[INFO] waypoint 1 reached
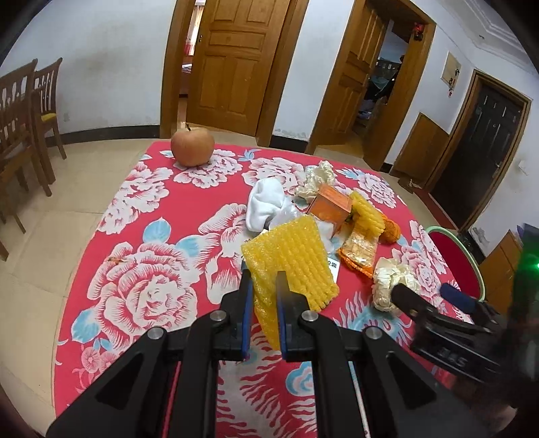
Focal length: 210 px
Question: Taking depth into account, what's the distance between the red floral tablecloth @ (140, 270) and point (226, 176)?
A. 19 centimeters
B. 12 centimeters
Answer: A.

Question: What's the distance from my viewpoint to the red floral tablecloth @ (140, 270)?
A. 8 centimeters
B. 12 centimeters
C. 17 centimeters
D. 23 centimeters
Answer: C.

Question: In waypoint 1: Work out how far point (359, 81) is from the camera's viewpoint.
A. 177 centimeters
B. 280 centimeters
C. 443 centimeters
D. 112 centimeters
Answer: A.

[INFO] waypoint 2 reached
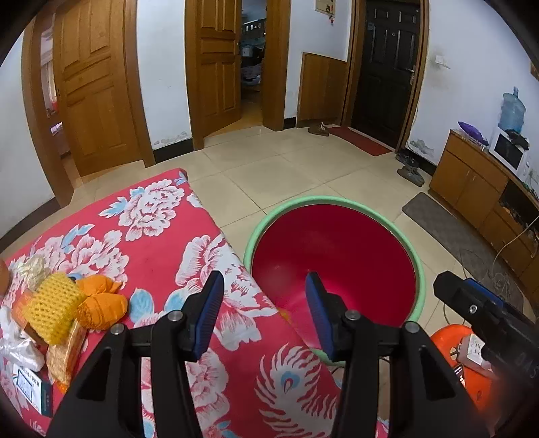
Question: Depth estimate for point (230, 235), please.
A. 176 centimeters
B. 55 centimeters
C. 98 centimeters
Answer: C.

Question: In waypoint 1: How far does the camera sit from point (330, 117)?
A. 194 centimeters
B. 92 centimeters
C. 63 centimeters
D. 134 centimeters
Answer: A.

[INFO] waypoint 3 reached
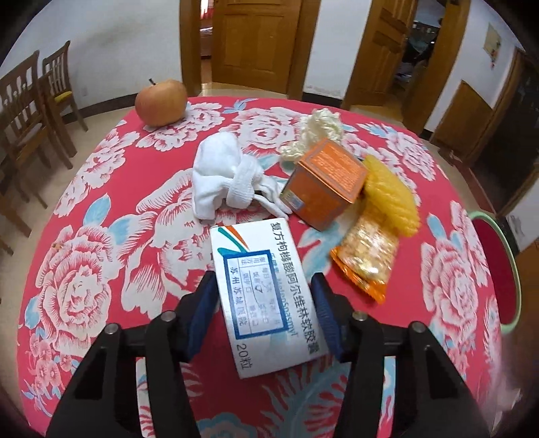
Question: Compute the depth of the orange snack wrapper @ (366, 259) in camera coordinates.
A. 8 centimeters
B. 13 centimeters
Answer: B.

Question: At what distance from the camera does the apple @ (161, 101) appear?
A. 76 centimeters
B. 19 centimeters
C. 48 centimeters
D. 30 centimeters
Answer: B.

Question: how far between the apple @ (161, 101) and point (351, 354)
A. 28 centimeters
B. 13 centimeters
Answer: A.

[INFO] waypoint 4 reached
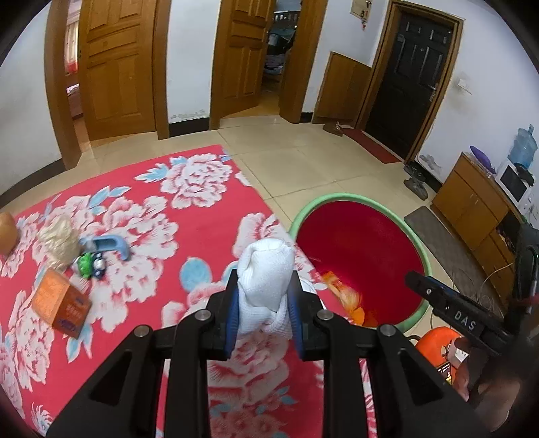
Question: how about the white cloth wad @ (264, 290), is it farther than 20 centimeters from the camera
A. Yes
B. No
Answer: B.

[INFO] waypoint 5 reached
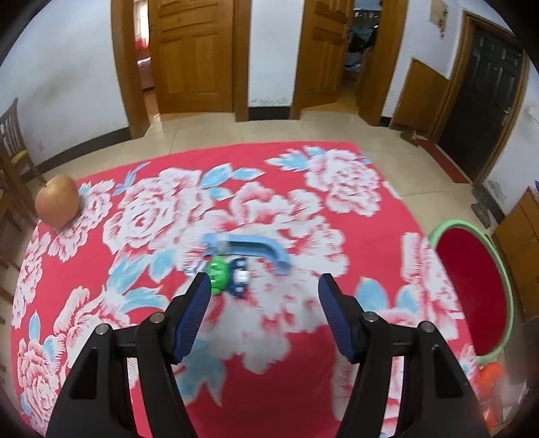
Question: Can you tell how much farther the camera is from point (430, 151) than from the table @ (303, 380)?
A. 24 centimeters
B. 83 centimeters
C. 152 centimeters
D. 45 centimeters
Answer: C.

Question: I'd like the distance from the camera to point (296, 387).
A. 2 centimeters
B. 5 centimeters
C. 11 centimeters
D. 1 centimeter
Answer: C.

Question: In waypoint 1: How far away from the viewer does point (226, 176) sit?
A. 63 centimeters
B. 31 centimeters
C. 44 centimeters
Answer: B.

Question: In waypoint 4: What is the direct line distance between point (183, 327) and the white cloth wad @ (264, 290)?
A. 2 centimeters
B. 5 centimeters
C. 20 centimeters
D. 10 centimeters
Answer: B.

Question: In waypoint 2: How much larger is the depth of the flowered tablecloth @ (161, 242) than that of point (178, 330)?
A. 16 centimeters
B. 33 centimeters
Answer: A.

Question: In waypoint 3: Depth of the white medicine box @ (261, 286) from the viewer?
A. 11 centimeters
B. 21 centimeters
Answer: A.

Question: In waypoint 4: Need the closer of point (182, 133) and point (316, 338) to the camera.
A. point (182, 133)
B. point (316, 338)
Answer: B.

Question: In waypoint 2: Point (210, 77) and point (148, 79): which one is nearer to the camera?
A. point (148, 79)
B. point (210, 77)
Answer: A.

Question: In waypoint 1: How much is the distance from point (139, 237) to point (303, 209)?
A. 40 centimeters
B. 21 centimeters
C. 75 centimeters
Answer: B.

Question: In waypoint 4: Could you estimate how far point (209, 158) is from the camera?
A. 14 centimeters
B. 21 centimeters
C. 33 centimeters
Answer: C.

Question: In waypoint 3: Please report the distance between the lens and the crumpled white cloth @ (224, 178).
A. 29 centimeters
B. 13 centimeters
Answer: B.

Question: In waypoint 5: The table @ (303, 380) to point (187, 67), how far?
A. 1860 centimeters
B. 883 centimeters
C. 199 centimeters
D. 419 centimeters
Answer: C.

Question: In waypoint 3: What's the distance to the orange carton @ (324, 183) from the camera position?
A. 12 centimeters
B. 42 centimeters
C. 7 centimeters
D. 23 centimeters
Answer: A.

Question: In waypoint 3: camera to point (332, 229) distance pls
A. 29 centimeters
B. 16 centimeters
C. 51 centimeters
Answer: B.

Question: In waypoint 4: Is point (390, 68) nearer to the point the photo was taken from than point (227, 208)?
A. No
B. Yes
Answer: A.

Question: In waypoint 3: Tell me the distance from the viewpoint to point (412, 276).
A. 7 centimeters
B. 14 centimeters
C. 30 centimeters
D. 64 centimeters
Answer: B.

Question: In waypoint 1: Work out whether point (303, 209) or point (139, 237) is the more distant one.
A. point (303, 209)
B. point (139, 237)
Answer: A.

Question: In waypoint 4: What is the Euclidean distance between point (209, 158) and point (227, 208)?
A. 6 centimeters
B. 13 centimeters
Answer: B.

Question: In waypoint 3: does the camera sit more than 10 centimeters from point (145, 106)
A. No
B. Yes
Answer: B.

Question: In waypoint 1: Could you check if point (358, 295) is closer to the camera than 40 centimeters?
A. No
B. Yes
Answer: B.

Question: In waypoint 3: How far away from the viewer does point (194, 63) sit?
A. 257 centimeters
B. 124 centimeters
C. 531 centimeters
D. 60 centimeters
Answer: B.

